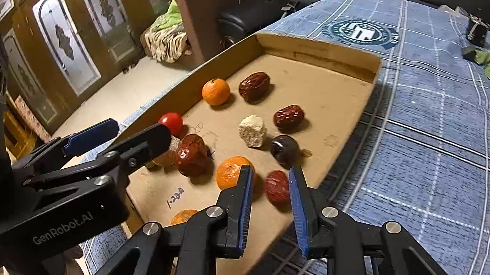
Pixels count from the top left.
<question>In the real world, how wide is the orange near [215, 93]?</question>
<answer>~3 cm</answer>
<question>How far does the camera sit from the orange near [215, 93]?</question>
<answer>~25 cm</answer>
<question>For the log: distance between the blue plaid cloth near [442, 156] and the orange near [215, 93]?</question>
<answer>~26 cm</answer>
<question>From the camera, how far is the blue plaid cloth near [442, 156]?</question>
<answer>~16 cm</answer>
